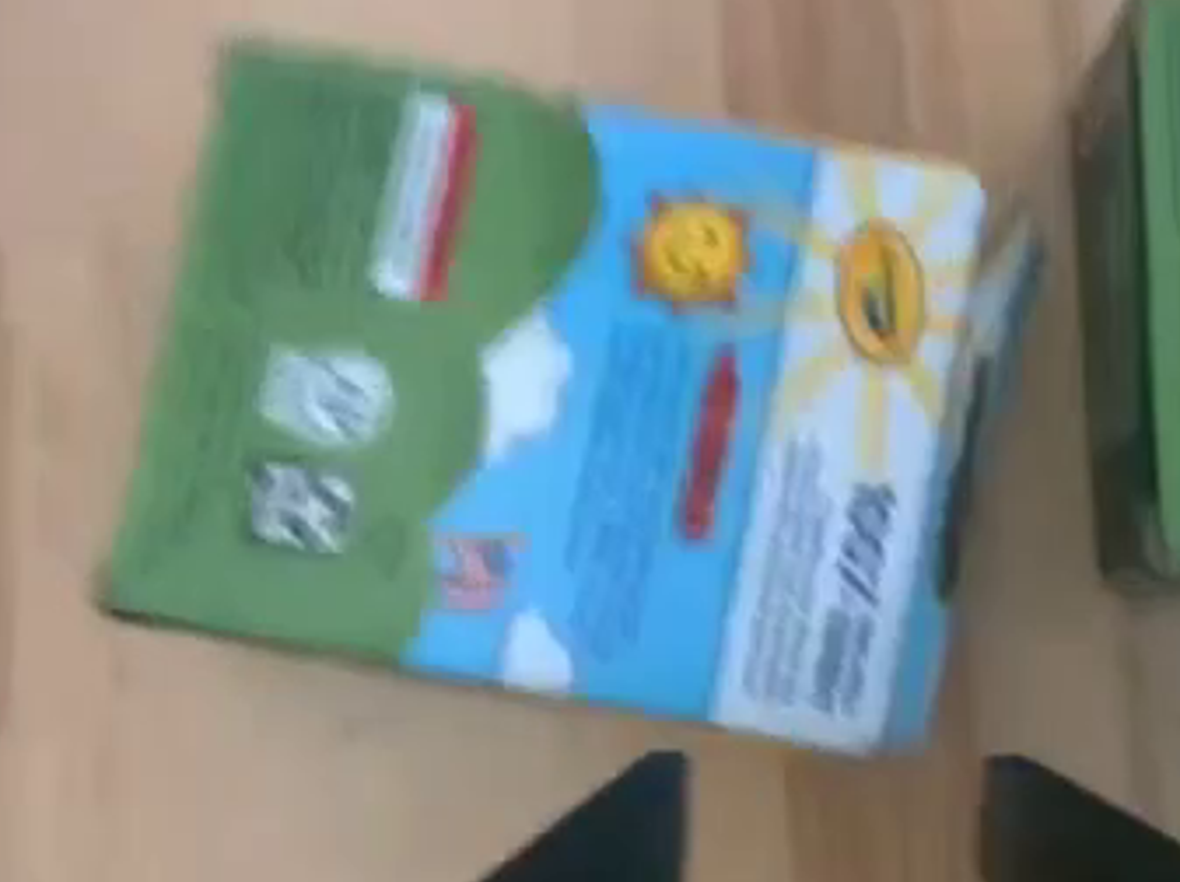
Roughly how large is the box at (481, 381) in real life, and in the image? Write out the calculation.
True span ≈ 9.6 cm
Opposite edges: (173, 324), (951, 468)
Span in the image = √((951 − 173)² + (468 − 324)²) = 791 px
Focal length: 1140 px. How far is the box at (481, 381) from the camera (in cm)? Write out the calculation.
Distance = focal length × true span / span in the image = 1140 × 9.6 / 791 = 13.8 cm
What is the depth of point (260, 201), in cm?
13.9
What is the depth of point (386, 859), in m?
0.159
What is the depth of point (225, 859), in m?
0.159
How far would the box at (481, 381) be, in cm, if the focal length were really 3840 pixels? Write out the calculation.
Distance = focal length × true span / span in the image = 3840 × 9.6 / 791 = 46.6 cm
